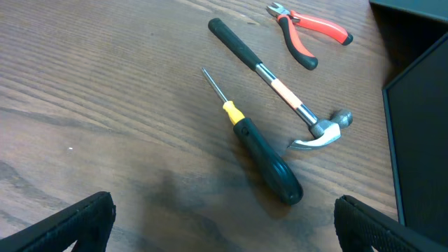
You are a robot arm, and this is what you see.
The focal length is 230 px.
measured fingertip distance to the red-handled pliers - 25.0 cm.
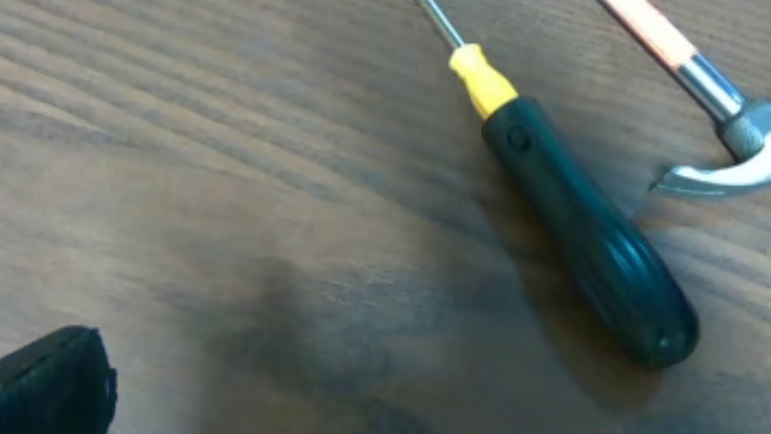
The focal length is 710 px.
measured fingertip distance to the yellow-handled screwdriver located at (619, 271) - 8.4 cm.
